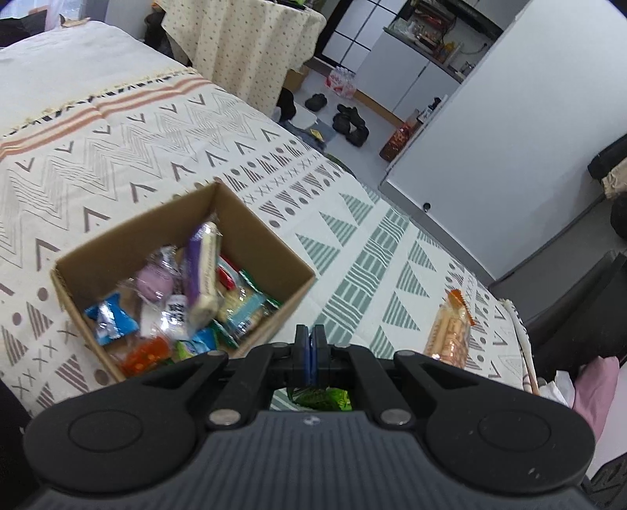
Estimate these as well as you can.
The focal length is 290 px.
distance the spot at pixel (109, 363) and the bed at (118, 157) 14.5 in
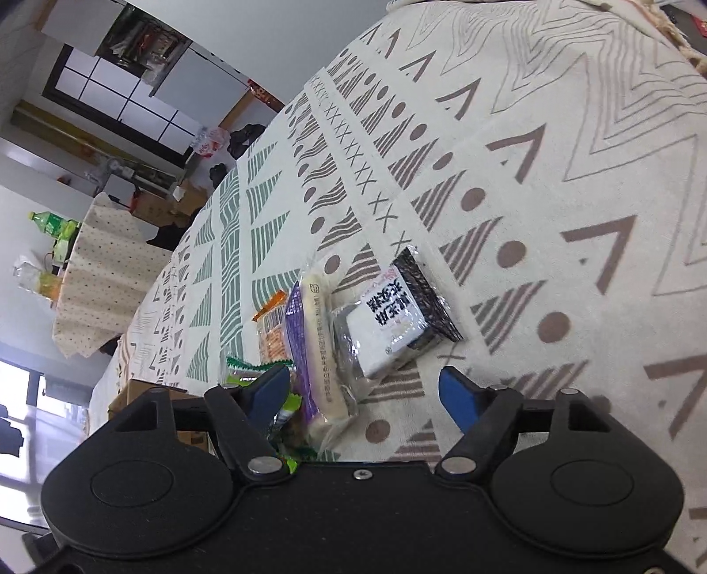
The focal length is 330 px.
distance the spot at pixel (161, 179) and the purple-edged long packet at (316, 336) 135.0 in
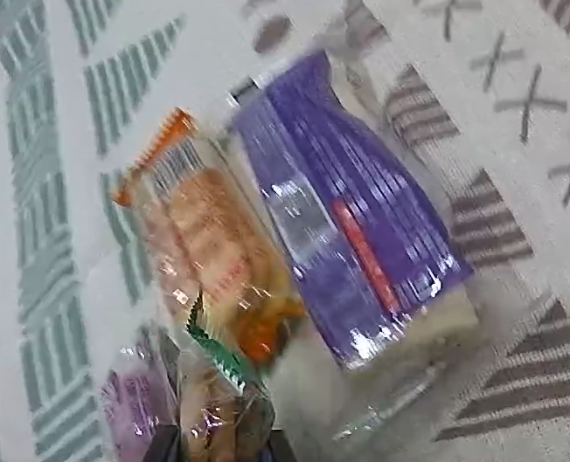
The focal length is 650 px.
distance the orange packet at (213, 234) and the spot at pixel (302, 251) 1.9 in
